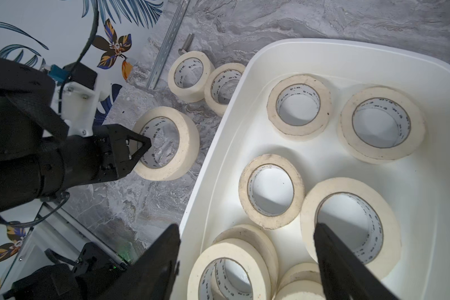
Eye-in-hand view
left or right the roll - Right
